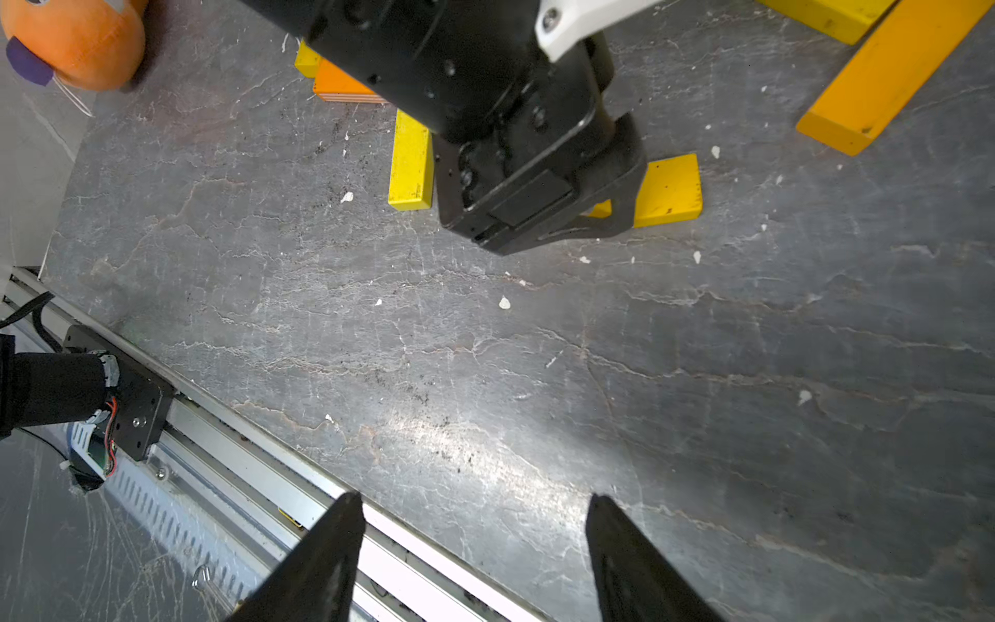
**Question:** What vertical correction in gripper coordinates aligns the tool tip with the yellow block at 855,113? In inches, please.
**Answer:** Move the gripper 3.6 inches up.

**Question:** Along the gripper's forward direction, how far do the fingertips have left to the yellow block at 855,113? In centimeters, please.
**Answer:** The yellow block at 855,113 is 12.3 centimeters ahead.

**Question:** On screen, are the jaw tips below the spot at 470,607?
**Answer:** No.

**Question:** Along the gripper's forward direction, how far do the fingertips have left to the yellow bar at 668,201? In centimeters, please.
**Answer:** The yellow bar at 668,201 is 13.1 centimeters ahead.

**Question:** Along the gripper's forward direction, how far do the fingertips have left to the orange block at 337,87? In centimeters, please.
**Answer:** The orange block at 337,87 is 27.1 centimeters ahead.

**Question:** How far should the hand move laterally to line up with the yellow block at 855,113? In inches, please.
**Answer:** Close to 6.9 inches to the right.

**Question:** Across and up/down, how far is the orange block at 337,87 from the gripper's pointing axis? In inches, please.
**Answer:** You'd move 4.7 inches to the left and 4.5 inches up.

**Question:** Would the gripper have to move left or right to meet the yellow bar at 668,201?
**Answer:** Easy: right.

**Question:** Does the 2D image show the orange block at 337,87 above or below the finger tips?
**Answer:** The orange block at 337,87 appears above the finger tips in the 2D image.

